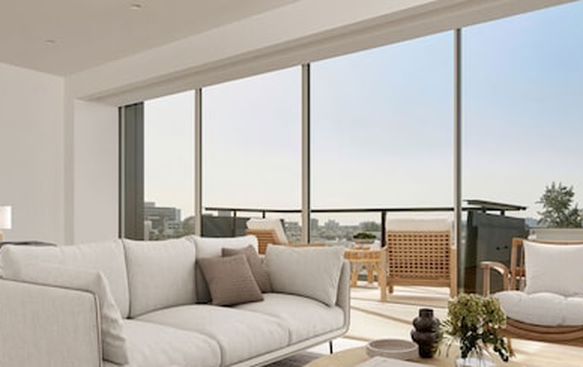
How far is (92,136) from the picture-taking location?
8.04m

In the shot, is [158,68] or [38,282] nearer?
[38,282]

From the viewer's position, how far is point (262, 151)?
7.16 m

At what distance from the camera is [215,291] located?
3525 millimetres

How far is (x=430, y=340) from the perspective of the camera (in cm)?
256

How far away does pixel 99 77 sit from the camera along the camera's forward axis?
7517 mm

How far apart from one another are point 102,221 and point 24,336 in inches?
226

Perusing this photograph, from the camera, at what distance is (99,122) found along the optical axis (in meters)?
8.16

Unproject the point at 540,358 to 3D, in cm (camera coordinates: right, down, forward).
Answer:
(158, 111, 389)

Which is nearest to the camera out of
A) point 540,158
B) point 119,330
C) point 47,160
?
point 119,330

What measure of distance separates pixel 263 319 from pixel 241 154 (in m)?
4.31

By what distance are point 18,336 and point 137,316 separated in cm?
71

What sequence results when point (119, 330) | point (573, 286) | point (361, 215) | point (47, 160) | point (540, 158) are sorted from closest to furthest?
point (119, 330) < point (573, 286) < point (540, 158) < point (361, 215) < point (47, 160)

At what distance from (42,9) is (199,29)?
5.01 ft

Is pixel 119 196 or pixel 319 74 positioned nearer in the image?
pixel 319 74

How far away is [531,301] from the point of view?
3195 mm

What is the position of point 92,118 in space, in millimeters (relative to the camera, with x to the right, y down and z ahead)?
(-2753, -904, 8058)

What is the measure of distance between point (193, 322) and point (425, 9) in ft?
9.94

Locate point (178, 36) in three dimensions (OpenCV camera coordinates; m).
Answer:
(-1.23, -1.59, 6.34)

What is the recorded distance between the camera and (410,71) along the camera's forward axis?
6.03m

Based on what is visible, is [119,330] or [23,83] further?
[23,83]

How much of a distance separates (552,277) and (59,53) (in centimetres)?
577

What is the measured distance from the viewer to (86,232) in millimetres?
7937
